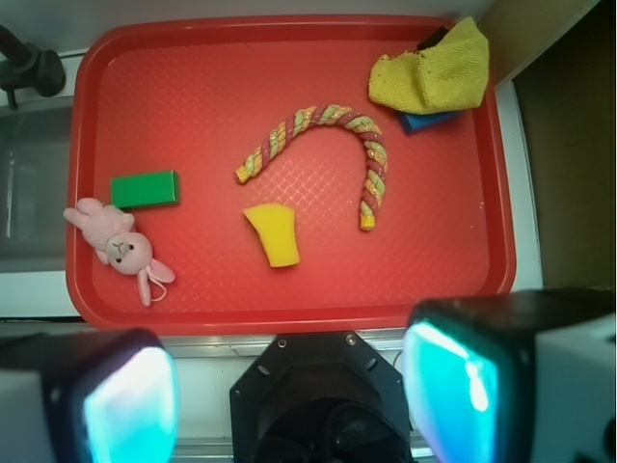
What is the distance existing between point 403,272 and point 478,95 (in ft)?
0.596

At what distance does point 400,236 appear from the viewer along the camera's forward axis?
29.9 centimetres

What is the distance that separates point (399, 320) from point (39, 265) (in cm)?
34.5

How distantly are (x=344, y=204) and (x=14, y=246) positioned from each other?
0.327 m

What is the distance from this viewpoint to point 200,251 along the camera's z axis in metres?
0.293

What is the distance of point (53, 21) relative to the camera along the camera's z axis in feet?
0.938

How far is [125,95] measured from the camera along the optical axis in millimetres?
307

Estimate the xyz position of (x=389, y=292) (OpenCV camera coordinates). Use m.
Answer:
(0.090, 0.053, 0.294)

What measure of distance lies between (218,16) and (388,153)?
8.65 inches

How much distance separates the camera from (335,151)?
0.305m

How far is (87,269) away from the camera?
28.5 centimetres

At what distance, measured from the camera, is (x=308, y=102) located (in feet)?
1.017

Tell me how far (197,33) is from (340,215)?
0.231 m

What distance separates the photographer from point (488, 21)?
0.994 feet

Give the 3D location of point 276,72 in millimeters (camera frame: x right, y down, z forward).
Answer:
(-17, -162, 312)

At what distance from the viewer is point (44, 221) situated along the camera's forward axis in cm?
29.7

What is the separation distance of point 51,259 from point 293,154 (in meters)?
0.255

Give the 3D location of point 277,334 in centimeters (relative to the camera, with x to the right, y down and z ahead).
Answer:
(-1.4, 8.7, 28.0)
